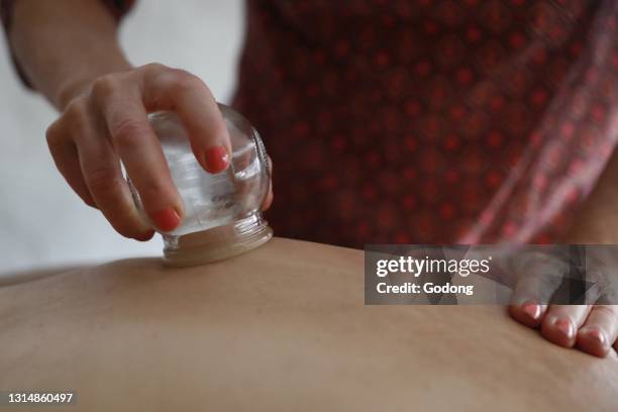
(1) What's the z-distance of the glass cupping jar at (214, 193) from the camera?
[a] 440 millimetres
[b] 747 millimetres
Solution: a
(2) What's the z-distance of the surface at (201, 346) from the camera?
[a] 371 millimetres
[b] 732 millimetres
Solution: a
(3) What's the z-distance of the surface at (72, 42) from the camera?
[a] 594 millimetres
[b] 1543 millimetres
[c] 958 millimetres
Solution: a
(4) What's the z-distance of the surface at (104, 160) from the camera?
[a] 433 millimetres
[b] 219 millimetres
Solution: a
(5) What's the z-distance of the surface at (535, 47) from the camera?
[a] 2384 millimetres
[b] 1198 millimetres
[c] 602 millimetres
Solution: c
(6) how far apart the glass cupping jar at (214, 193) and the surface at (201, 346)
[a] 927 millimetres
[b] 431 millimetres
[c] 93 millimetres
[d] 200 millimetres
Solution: c
